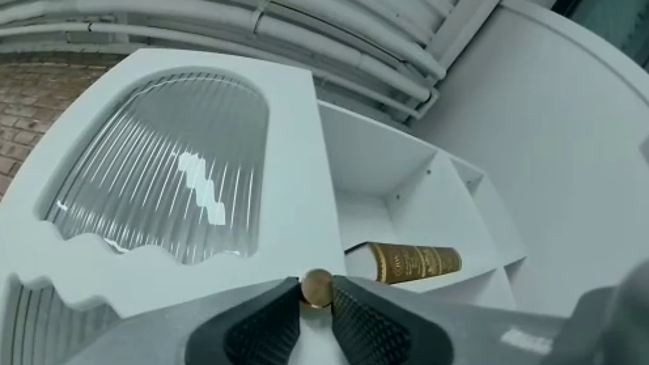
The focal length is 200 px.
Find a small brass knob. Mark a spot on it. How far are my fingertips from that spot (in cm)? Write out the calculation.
Where the fingertips would meet: pixel (332, 270), depth ≈ 11.0 cm
Small brass knob: pixel (318, 288), depth ≈ 9.1 cm
Ahead = object depth − fingertip depth = 9.1 − 11.0 = -1.9 cm
Right of the fingertips ≈ -0.8 cm
Down from the fingertips ≈ 0.1 cm
Distance = √(ahead² + right² + down²) = √((-1.9)² + (-0.8)² + 0.1²) = 2.1 cm
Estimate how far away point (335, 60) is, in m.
0.87
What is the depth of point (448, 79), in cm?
111.2
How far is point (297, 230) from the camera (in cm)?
13.2
